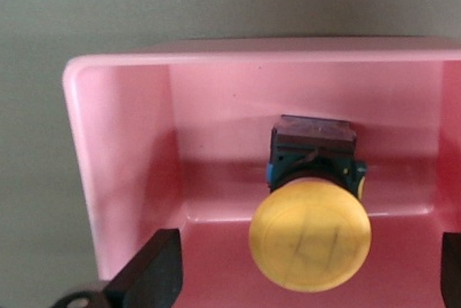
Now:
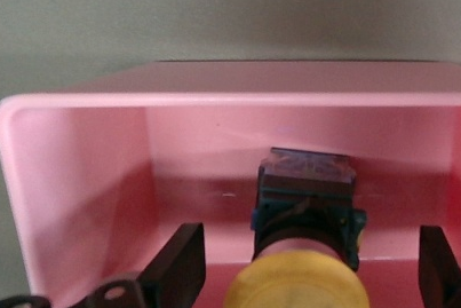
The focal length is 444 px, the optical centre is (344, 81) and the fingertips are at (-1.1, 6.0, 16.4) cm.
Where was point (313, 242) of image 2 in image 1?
[323, 179]
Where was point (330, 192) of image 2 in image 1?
[334, 147]
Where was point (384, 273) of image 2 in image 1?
[383, 226]
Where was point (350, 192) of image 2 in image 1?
[352, 148]
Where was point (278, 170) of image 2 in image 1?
[289, 131]
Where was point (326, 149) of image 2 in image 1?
[329, 116]
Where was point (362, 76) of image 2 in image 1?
[359, 44]
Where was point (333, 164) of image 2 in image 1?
[336, 127]
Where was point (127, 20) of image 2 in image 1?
[154, 2]
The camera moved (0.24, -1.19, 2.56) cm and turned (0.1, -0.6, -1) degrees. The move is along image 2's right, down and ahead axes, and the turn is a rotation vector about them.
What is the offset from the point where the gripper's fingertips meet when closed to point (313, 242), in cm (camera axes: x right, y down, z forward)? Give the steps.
Same point in image 1: (323, 179)
Lens distortion: small
Corrected for the turn = (323, 179) rotated by (-0.1, 0.6, 1) degrees = (326, 179)
Shift in y = 179 − 242 = -63 px
Pixels from centre = 179 − 81 = 98 px
Depth = (focal length × move down − pixels from centre × move ahead) / shift = (444 × (-1.19) − 98 × 2.56) / (-63) = (-528.36 − 250.88) / (-63) = -779.24 / (-63) = 12.4 cm
Right of the camera = (x − centre x) × depth / focal length = (313 − 344) × 12.4 / 444 = -0.9 cm
Down from the camera = (y − centre y) × depth / focal length = (242 − 81) × 12.4 / 444 = 4.5 cm
Offset = (right, down, depth) − fingertips = (-0.9, 4.5, 12.4) − (-1.1, 6.0, 16.4) = (0.2, -1.5, -4.0) cm
If I closed now, would that point be between the fingertips? no
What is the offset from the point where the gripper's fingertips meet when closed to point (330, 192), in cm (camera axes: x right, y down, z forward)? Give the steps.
Same point in image 1: (334, 147)
Lens distortion: small
Corrected for the turn = (334, 147) rotated by (-0.1, 0.6, 1) degrees = (337, 148)
Shift in y = 148 − 192 = -44 px
Pixels from centre = 148 − 81 = 67 px
Depth = (focal length × move down − pixels from centre × move ahead) / shift = (444 × (-1.19) − 67 × 2.56) / (-44) = (-528.36 − 171.52) / (-44) = -699.88 / (-44) = 15.9 cm
Right of the camera = (x − centre x) × depth / focal length = (330 − 344) × 15.9 / 444 = -0.5 cm
Down from the camera = (y − centre y) × depth / focal length = (192 − 81) × 15.9 / 444 = 4.0 cm
Offset = (right, down, depth) − fingertips = (-0.5, 4.0, 15.9) − (-1.1, 6.0, 16.4) = (0.6, -2.0, -0.5) cm
If I closed now, would that point be between the fingertips? no
